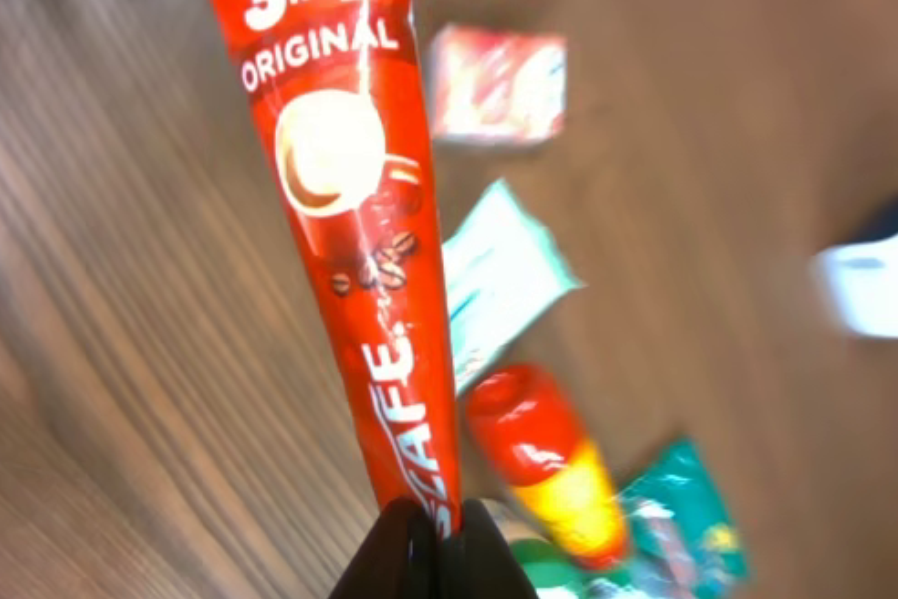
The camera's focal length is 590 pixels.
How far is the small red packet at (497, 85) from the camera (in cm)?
31.1
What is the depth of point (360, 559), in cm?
7.2
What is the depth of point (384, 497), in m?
0.098
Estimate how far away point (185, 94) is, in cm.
29.5
